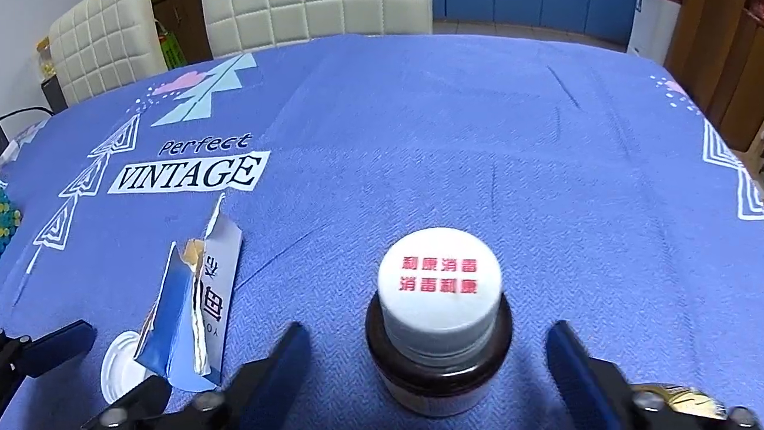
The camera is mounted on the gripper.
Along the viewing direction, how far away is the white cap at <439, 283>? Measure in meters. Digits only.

0.083

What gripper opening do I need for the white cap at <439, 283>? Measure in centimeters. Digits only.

2.8

